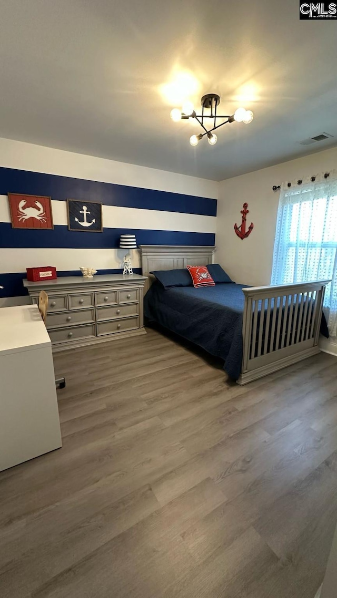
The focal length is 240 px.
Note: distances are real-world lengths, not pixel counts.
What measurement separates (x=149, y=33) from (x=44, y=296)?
1.76m

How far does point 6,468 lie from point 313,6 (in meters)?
2.94

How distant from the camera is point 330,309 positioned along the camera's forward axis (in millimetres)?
2877

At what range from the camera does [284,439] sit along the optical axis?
5.35 feet

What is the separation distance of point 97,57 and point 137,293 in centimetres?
238

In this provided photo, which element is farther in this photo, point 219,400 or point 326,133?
point 326,133

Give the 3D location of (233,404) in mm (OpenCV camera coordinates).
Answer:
(527, 867, 1964)

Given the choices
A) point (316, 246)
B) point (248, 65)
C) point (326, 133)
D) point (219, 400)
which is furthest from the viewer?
point (316, 246)

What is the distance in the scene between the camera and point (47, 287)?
2.72 m

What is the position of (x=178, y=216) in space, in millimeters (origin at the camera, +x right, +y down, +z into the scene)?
(163, -1384, 4012)

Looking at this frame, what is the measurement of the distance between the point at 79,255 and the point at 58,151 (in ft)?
4.16

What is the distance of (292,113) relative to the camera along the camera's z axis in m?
2.04

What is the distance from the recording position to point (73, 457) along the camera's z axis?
148 cm

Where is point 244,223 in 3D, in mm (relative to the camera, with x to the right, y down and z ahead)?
(1214, -1222, 3859)

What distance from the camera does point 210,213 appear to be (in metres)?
4.35

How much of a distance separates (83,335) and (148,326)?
1107 millimetres

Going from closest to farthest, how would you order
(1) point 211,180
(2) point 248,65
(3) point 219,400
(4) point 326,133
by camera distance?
(2) point 248,65
(3) point 219,400
(4) point 326,133
(1) point 211,180

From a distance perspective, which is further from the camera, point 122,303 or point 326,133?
point 122,303

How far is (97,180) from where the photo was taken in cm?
323

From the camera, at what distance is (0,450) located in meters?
1.36

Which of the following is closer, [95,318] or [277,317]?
[277,317]

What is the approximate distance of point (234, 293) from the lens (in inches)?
124

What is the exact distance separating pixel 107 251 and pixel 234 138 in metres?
2.11
